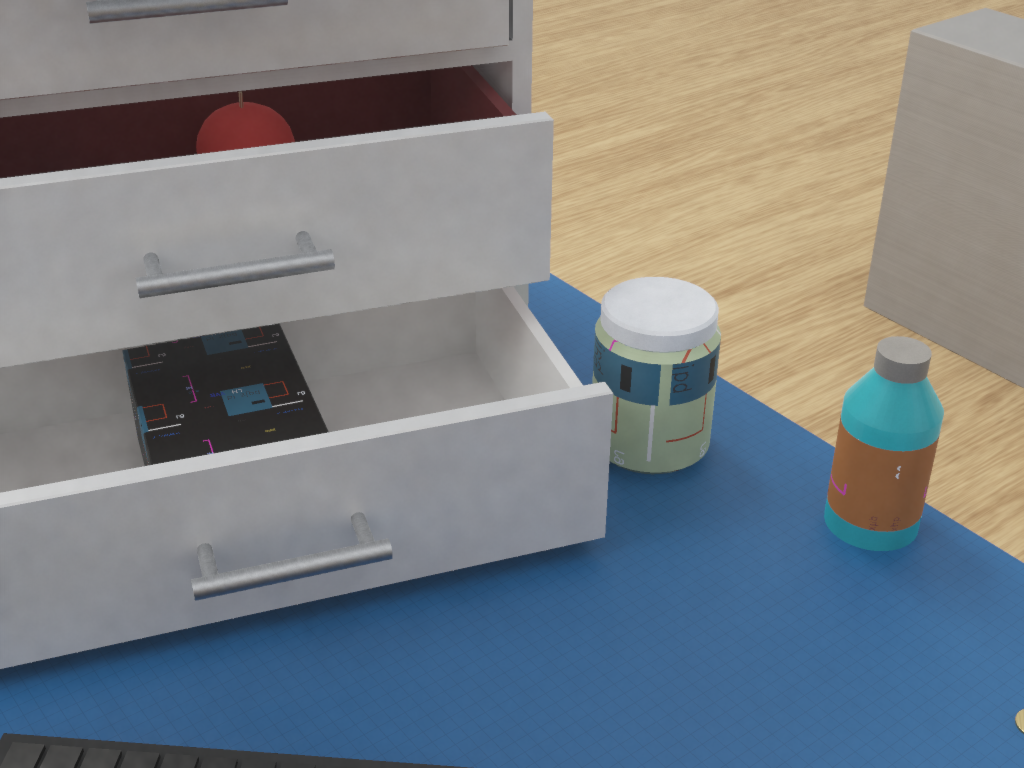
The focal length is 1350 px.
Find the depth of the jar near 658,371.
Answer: 32.2 inches
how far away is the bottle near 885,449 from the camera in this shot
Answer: 30.2 inches
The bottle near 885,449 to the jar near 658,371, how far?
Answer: 5.6 inches
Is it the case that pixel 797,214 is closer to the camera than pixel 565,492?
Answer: no
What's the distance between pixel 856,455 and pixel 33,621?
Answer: 18.1 inches
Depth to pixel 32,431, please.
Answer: 34.5 inches
